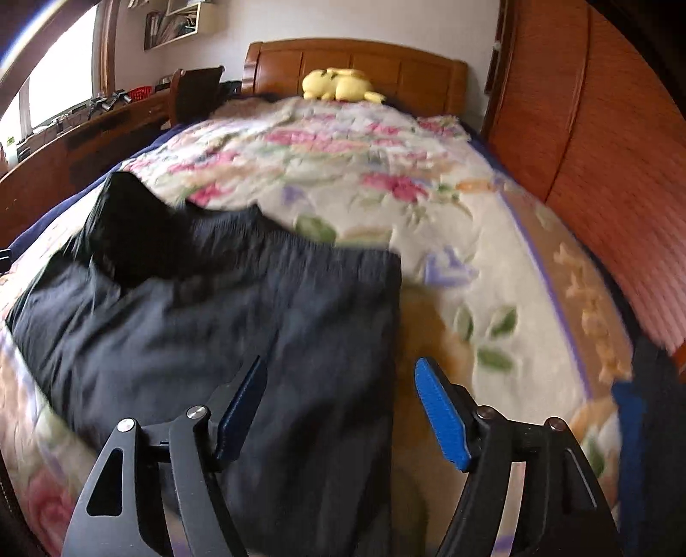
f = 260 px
Q1. I need to know: is the surface at [431, 348] over 200mm from the camera? Answer yes or no.
A1. Yes

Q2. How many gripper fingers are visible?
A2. Two gripper fingers.

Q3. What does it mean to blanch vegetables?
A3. Boil briefly, then cool in ice water.

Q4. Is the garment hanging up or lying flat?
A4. The garment is lying on the bed.

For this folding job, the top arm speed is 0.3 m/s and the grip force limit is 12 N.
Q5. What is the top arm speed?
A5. 0.3 m/s

Q6. Would you say the surface at [309, 82] is behind the surface at [137, 303], depth-wise, from the camera's view? Answer yes or no.
A6. Yes

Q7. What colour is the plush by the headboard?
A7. The plush is yellow.

Q8. Is the surface at [378, 132] set back farther from the camera than the surface at [525, 364]? Answer yes or no.
A8. Yes

Q9. What's the camera's distance to the blanket @ [429, 206]?
A9. Approximately 468mm

